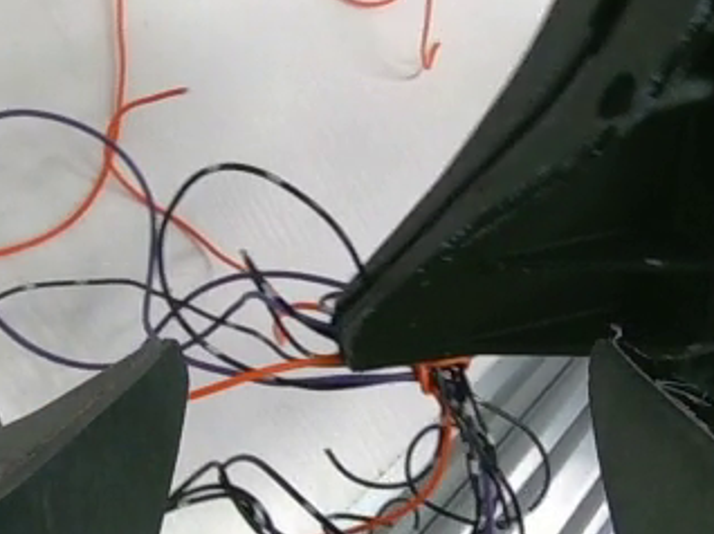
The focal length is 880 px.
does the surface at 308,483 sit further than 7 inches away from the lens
Yes.
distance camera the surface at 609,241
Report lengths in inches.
Approx. 7.0 inches.
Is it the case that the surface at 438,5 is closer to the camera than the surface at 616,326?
No.
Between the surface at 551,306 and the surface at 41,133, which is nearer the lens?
The surface at 551,306.
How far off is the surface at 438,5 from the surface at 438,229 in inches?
Approx. 11.6 inches.
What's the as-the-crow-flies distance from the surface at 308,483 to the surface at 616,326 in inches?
Approx. 6.3 inches.
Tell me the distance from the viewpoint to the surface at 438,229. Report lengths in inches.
Approx. 7.0 inches.
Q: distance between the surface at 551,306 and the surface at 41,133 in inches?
Approx. 7.4 inches.
